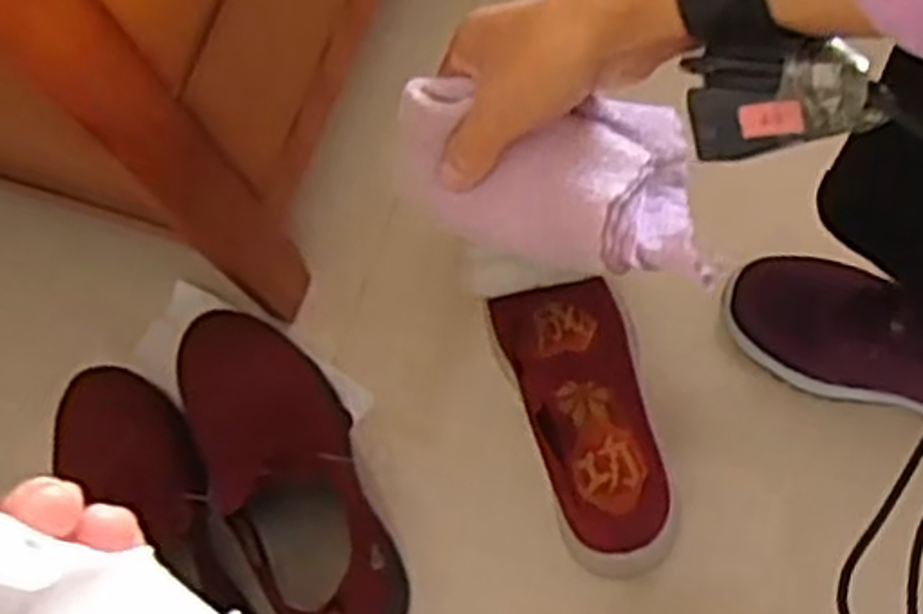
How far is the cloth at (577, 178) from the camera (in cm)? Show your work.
Endpoints: (405, 164), (690, 199)
True span ≈ 12.6 cm
Apparent span = sqrt((690 - 405)^2 + (199 - 164)^2) = 287 px
Focal length ≈ 1130 px
Depth = focal length * true span / apparent span = 1130 * 12.6 / 287 = 49.6 cm
